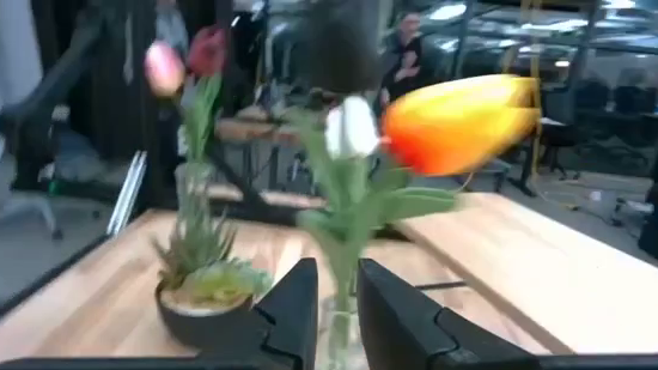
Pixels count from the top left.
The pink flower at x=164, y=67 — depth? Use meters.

Estimated at 0.396 m.

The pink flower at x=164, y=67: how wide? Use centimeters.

About 3.9 cm.

